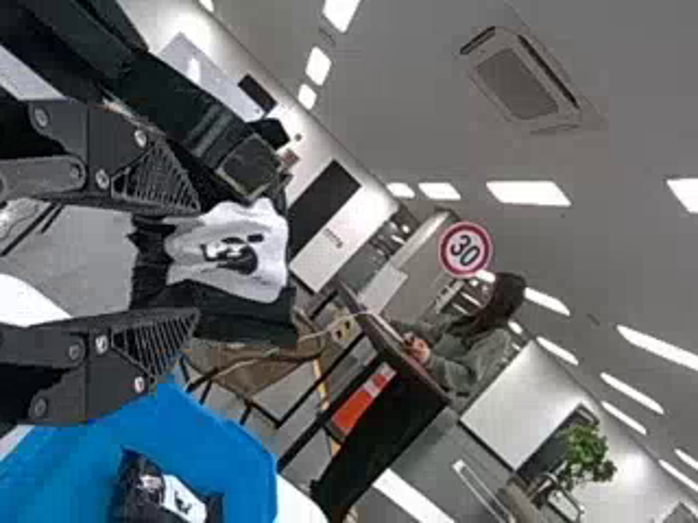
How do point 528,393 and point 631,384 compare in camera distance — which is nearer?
point 631,384

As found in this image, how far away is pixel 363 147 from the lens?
22.745 ft

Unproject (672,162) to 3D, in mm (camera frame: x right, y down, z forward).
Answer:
(1829, -562, 2660)

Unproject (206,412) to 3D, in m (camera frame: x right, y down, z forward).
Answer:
(-0.172, 0.182, 0.566)

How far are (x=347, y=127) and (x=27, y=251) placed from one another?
4970 mm

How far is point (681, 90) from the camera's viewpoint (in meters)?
2.240

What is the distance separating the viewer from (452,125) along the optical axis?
4350mm

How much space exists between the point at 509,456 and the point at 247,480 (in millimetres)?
7626

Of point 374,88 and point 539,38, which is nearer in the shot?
point 539,38

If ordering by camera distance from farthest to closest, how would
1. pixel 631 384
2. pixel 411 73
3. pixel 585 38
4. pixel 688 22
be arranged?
pixel 631 384, pixel 411 73, pixel 585 38, pixel 688 22

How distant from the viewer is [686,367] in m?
4.601

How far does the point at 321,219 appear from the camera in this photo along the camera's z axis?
7.710 metres

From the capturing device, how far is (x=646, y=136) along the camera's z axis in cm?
264.3

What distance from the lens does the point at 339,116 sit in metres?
6.706

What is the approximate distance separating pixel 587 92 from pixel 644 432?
249.77 inches

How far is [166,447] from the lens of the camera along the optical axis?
54.9cm

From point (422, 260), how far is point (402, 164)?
1.333m

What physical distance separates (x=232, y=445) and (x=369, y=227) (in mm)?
7317

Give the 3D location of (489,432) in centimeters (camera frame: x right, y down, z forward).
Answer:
(217.2, 265.2, 732.4)

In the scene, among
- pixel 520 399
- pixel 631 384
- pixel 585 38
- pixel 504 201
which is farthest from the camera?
pixel 520 399

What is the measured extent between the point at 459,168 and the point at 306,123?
11.477 feet

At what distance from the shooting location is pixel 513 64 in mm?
3007

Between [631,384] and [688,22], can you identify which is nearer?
[688,22]
